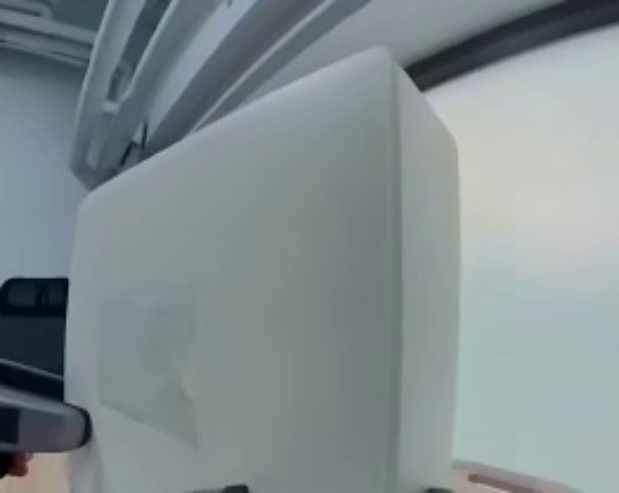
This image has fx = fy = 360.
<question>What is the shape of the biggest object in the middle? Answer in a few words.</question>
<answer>Boxy, with rounded corners</answer>
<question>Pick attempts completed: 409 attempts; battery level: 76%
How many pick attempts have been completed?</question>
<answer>409 pick attempts have been completed.</answer>
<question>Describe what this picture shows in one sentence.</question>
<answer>A large, plain whitish box-like object fills much of the view, with grey beams overhead and a bright pale surface on the right.</answer>
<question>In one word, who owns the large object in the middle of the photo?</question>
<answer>Unknown</answer>
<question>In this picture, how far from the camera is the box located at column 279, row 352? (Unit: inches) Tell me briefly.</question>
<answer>It's about 3.8 in away.</answer>
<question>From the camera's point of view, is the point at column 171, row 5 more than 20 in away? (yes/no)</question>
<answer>yes</answer>
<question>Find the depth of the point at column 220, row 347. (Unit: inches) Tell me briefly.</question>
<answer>Roughly 4.3 in.</answer>
